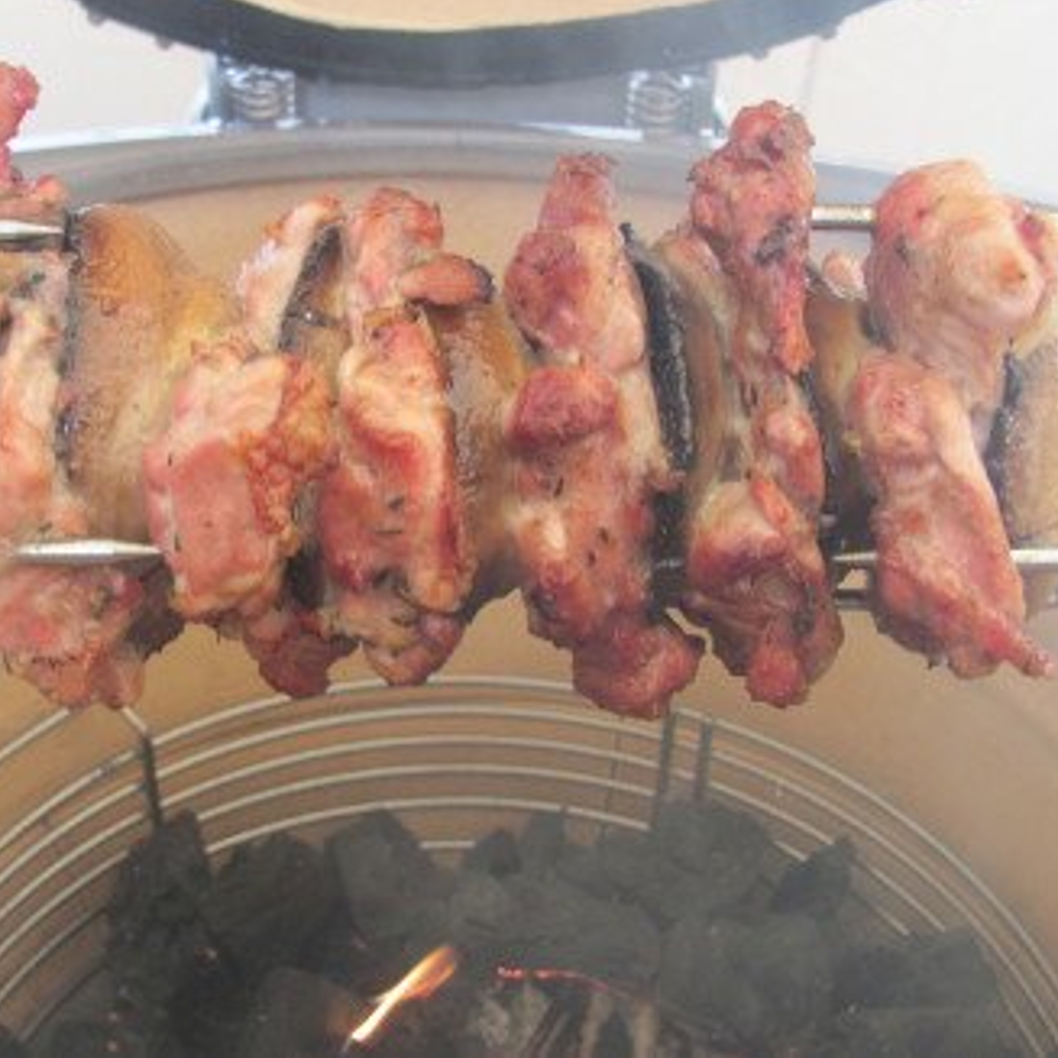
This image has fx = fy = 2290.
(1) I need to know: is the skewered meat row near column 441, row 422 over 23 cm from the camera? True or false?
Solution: True
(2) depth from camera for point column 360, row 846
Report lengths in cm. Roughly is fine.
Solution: I'd say 81 cm.
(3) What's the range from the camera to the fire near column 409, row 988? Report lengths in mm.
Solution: Around 757 mm.
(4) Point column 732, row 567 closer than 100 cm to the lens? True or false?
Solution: True
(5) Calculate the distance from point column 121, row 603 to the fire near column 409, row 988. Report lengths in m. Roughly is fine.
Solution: approx 0.27 m
